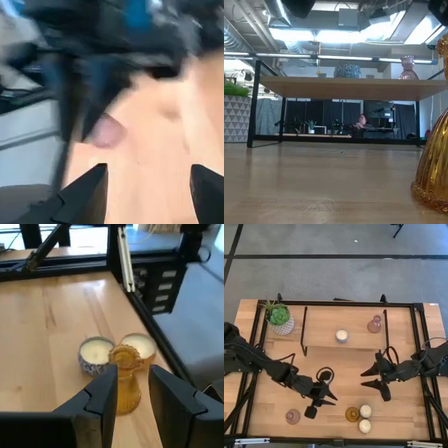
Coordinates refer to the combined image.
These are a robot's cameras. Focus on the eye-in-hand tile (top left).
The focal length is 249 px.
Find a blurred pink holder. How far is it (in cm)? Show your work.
Location: (109, 133)
Edges: (98, 148), (116, 120)
Apparent size = √((116 - 98)² + (148 - 120)²) = 33 px
True size ≈ 6.6 cm
Distance = focal length · true size / apparent size = 249 · 6.6 / 33 = 49.8 cm
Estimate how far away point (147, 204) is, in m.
0.371
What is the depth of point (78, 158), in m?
0.497
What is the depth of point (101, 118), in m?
0.236
